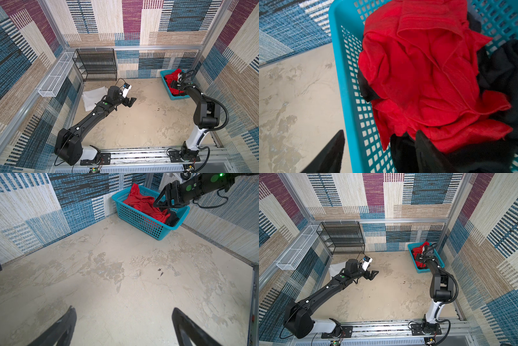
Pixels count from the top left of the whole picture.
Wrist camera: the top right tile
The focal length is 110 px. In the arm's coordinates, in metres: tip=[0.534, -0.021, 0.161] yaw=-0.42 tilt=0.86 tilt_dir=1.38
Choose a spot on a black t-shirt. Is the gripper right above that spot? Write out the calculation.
Black t-shirt: pixel (509, 74)
Spot straight below the gripper: (393, 130)
Gap right in the picture ≈ 0.152 m
Gap up in the picture ≈ 0.062 m
Picture right, in the arm's axes = (cos(yaw), sin(yaw)) = (cos(-0.42), sin(-0.42)) = (0.913, -0.408)
Picture up, in the arm's axes = (-sin(yaw), cos(yaw)) = (0.408, 0.913)
Move = gap right × picture right + gap up × picture up = 0.152 × (0.913, -0.408) + 0.062 × (0.408, 0.913) = (0.164, -0.005) m
Target = tip + move = (0.534, -0.021) + (0.164, -0.005) = (0.698, -0.026) m
Distance to move = √(0.164² + (-0.005)²) = 0.164 m
Lined up (within 0.02 m)? 0.164 ≥ 0.02, so no
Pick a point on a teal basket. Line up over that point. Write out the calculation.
Teal basket: pixel (344, 65)
Spot straight below the gripper: (393, 130)
Gap right in the picture ≈ -0.061 m
Gap up in the picture ≈ 0.089 m
Picture right, in the arm's axes = (cos(yaw), sin(yaw)) = (cos(-0.42), sin(-0.42)) = (0.913, -0.408)
Picture up, in the arm's axes = (-sin(yaw), cos(yaw)) = (0.408, 0.913)
Move = gap right × picture right + gap up × picture up = -0.061 × (0.913, -0.408) + 0.089 × (0.408, 0.913) = (-0.019, 0.106) m
Target = tip + move = (0.534, -0.021) + (-0.019, 0.106) = (0.515, 0.085) m
Distance to move = √((-0.019)² + 0.106²) = 0.108 m
Lined up to begin with (within 0.02 m)? 0.108 ≥ 0.02, so no
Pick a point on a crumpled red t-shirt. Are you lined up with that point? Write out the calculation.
Crumpled red t-shirt: pixel (420, 73)
Spot straight below the gripper: (393, 130)
Gap right in the picture ≈ 0.048 m
Gap up in the picture ≈ 0.072 m
Picture right, in the arm's axes = (cos(yaw), sin(yaw)) = (cos(-0.42), sin(-0.42)) = (0.913, -0.408)
Picture up, in the arm's axes = (-sin(yaw), cos(yaw)) = (0.408, 0.913)
Move = gap right × picture right + gap up × picture up = 0.048 × (0.913, -0.408) + 0.072 × (0.408, 0.913) = (0.073, 0.046) m
Target = tip + move = (0.534, -0.021) + (0.073, 0.046) = (0.607, 0.025) m
Distance to move = √(0.073² + 0.046²) = 0.086 m
Lined up (within 0.02 m)? 0.086 ≥ 0.02, so no
